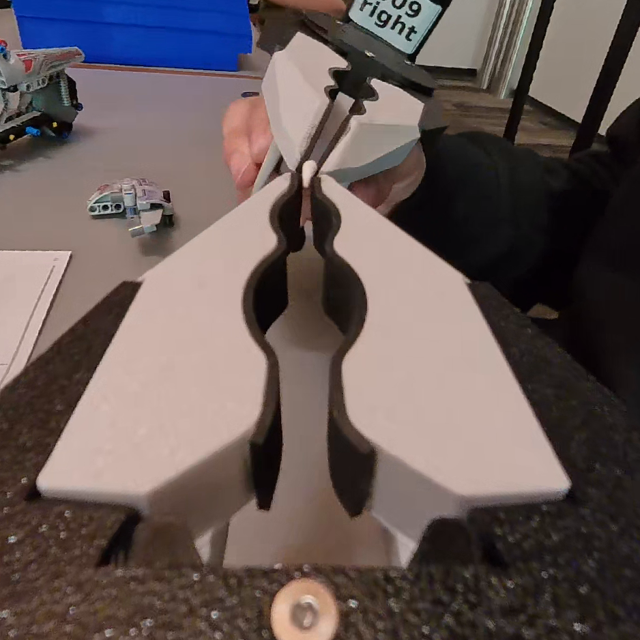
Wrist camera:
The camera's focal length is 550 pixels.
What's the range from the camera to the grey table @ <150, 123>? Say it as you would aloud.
fifty-two centimetres

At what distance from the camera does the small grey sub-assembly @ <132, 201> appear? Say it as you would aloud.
thirty-five centimetres

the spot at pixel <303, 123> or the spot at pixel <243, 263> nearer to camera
the spot at pixel <243, 263>

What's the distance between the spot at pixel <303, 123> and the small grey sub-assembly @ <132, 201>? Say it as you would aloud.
twenty-three centimetres

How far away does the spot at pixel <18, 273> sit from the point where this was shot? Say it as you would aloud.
thirty-one centimetres

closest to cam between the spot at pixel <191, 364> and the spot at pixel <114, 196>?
the spot at pixel <191, 364>

